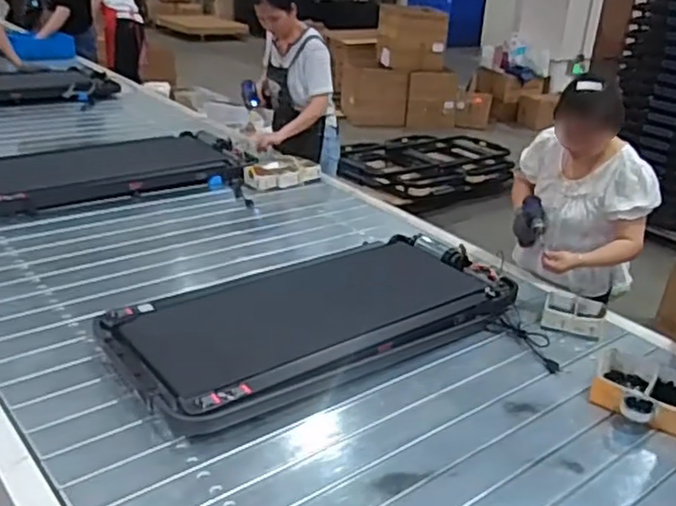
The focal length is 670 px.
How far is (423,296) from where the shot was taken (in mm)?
1983

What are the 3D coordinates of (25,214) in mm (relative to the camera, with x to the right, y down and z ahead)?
(-1141, -129, 2638)

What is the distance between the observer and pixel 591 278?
214.3 cm

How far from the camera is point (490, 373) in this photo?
1688mm

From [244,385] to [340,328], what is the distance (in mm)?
454

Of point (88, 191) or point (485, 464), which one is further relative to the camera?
point (88, 191)

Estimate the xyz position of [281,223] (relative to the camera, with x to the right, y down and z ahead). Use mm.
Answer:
(-219, -110, 2759)

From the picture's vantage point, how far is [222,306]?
1895 mm

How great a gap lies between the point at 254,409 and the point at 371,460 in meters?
0.29

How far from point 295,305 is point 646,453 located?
3.350ft

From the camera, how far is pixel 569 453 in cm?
141.5

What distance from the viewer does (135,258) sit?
2.31 meters

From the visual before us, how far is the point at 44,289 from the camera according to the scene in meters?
2.12

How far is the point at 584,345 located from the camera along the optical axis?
1.84 metres

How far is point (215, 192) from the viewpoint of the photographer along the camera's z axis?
2.88m

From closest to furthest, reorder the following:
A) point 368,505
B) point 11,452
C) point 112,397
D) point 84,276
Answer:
1. point 368,505
2. point 11,452
3. point 112,397
4. point 84,276

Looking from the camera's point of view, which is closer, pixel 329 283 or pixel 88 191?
pixel 329 283

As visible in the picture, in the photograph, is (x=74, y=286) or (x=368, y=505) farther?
(x=74, y=286)

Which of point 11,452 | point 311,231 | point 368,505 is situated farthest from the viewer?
point 311,231

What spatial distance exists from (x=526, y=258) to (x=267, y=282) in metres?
0.98

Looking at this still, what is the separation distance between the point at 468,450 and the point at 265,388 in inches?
19.06

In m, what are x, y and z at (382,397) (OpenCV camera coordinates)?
(0.109, 0.354, 1.599)

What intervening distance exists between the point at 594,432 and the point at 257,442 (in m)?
0.78
